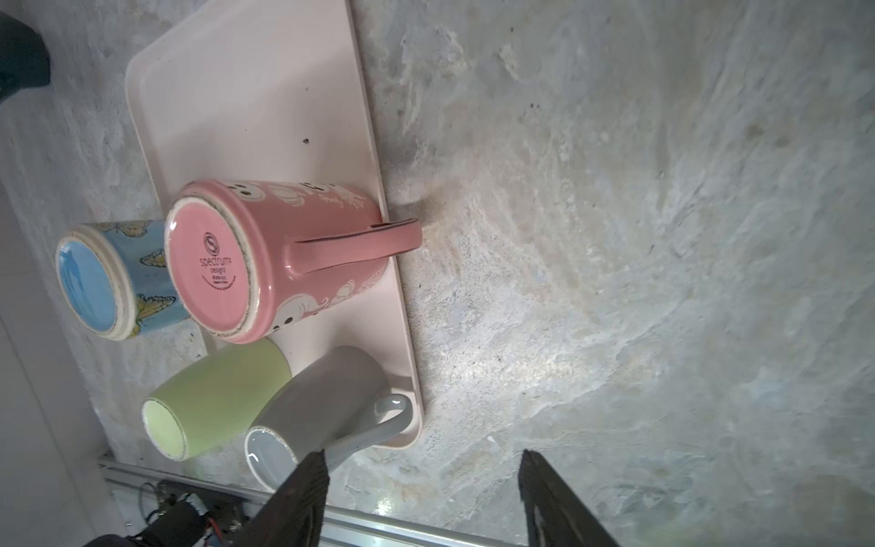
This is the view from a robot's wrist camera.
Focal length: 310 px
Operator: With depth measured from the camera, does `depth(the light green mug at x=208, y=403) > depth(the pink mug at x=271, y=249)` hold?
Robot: Yes
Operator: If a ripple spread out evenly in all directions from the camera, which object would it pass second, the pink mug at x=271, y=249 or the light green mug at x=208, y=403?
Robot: The light green mug
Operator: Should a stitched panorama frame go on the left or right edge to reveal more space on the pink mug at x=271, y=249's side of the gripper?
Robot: Left
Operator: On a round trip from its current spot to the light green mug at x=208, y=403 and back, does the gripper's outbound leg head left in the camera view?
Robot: Yes
